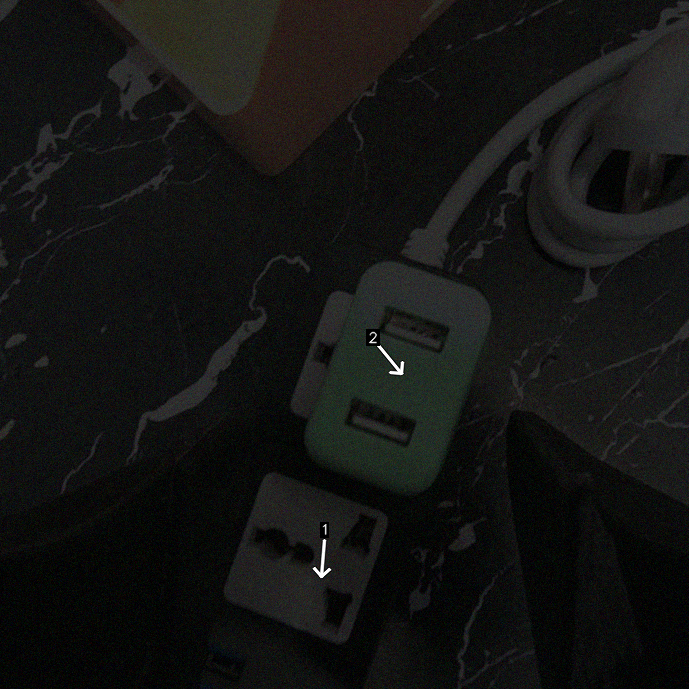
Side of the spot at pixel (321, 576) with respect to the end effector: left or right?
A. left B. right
A

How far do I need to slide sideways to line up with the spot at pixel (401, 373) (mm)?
right by 7 millimeters

